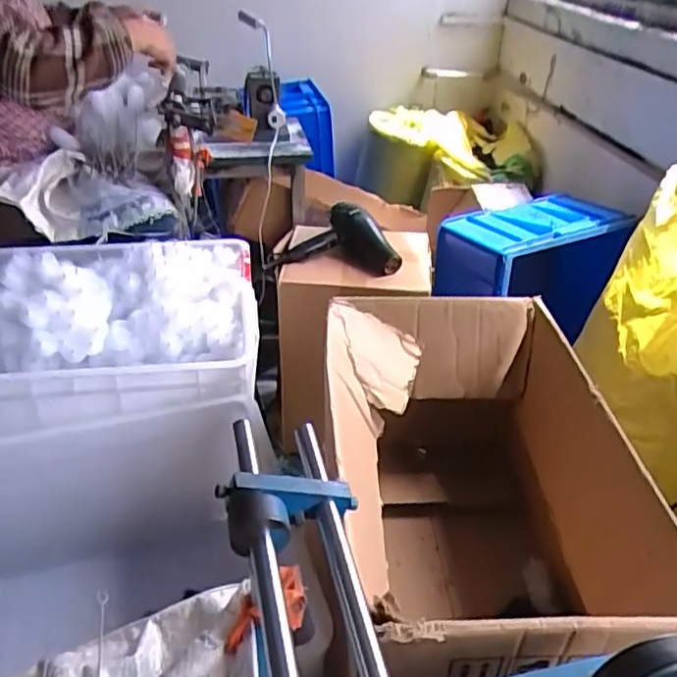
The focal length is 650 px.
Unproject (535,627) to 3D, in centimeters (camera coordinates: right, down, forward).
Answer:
(15.8, 23.1, 51.8)

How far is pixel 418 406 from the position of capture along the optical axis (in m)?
1.01

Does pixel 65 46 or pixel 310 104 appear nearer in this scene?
pixel 65 46

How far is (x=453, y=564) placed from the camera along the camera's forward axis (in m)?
0.91

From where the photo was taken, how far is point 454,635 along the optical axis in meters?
0.51

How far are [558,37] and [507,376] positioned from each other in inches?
53.03

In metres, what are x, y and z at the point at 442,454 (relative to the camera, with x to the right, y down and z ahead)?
(0.172, 0.192, 1.066)

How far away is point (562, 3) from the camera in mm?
1818

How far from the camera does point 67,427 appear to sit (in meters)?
0.89

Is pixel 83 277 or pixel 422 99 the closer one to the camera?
pixel 83 277

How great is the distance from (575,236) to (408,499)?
0.66 m

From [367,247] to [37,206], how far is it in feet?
2.17

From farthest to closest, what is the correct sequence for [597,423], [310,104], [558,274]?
[310,104] → [558,274] → [597,423]

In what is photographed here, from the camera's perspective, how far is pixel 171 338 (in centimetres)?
98.4

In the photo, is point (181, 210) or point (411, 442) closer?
point (411, 442)

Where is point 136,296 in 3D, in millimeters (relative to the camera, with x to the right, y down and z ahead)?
(-325, -67, 1042)

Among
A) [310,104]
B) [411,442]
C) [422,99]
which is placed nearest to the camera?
[411,442]

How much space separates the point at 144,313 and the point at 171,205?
1.266ft

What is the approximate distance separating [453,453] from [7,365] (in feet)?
2.29

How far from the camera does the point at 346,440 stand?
2.613 feet

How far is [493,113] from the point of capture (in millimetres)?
2416

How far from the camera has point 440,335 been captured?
962 millimetres

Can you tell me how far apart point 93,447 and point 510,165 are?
1.55m
